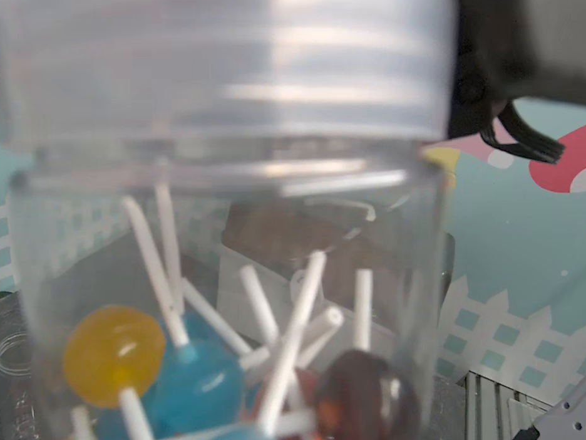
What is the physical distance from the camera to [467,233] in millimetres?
715

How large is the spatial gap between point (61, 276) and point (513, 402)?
81.6 centimetres

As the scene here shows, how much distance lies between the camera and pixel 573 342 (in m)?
0.703

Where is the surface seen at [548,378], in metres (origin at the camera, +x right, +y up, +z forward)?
(0.410, -0.247, 0.727)

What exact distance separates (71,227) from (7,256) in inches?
29.90

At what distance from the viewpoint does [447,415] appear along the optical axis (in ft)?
2.127

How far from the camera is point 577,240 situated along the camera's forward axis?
0.670m

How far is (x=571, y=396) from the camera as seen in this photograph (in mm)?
389

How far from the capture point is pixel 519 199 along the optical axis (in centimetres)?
68.1

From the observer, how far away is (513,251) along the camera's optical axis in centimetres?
70.0

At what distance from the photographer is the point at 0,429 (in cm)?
41.7

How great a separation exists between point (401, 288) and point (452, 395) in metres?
0.722

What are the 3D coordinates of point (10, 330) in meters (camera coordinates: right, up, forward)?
(-0.415, -0.151, 0.553)

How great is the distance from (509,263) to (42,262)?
2.468 ft

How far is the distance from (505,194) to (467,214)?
0.056m

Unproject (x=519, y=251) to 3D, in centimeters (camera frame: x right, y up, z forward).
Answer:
(34.2, -5.0, 69.7)

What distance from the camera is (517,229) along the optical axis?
2.267ft
